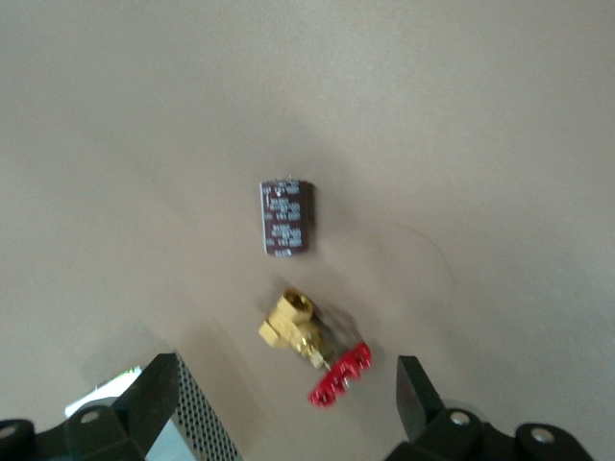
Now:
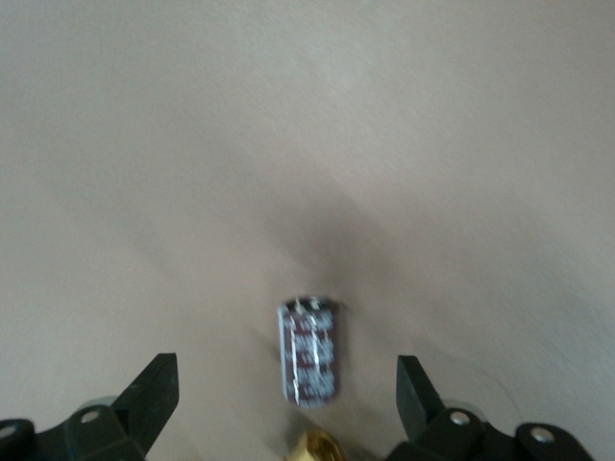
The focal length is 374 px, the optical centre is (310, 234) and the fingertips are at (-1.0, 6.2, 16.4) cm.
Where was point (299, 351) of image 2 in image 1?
[273, 210]
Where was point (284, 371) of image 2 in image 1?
[264, 229]
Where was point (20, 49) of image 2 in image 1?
out of view
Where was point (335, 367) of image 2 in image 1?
[302, 224]
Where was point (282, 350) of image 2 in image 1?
[262, 215]
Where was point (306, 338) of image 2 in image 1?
[279, 200]
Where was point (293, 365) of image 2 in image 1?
[270, 224]
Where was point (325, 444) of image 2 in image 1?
[299, 299]
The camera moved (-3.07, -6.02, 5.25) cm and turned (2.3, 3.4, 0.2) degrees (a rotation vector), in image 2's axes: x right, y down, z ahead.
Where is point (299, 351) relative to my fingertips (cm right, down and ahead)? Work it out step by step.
In image 1: (273, 210)
Lens distortion: small
Without the rotation = (273, 210) rotated by (-2.3, -3.4, -0.2) degrees = (250, 225)
Disparity in y = 225 − 351 = -126 px
Pixels from centre = 225 − 234 = -9 px
Depth = (focal length × move down − pixels from centre × move ahead) ÷ disparity = (374 × (-6.02) − (-9) × 5.25) ÷ (-126) = (-2251.48 − (-47.25)) ÷ (-126) = -2204.23 ÷ (-126) = 17.5 cm
Right of the camera = (x − centre x) × depth ÷ focal length = (299 − 310) × 17.5 ÷ 374 = -0.5 cm
Down from the camera = (y − centre y) × depth ÷ focal length = (351 − 234) × 17.5 ÷ 374 = 5.5 cm
From the fingertips = (right, down, depth) − fingertips = (-0.5, 5.5, 17.5) − (-1.0, 6.2, 16.4) = (0.5, -0.7, 1.1) cm
Between the fingers? maybe
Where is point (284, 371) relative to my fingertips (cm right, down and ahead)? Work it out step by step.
In image 1: (264, 229)
Lens distortion: small
Without the rotation = (264, 229) rotated by (-2.3, -3.4, -0.2) degrees = (241, 244)
Disparity in y = 244 − 371 = -127 px
Pixels from centre = 244 − 234 = 10 px
Depth = (focal length × move down − pixels from centre × move ahead) ÷ disparity = (374 × (-6.02) − 10 × 5.25) ÷ (-127) = (-2251.48 − 52.5) ÷ (-127) = -2303.98 ÷ (-127) = 18.1 cm
Right of the camera = (x − centre x) × depth ÷ focal length = (284 − 310) × 18.1 ÷ 374 = -1.3 cm
Down from the camera = (y − centre y) × depth ÷ focal length = (371 − 234) × 18.1 ÷ 374 = 6.6 cm
From the fingertips = (right, down, depth) − fingertips = (-1.3, 6.6, 18.1) − (-1.0, 6.2, 16.4) = (-0.3, 0.4, 1.7) cm
Between the fingers? no
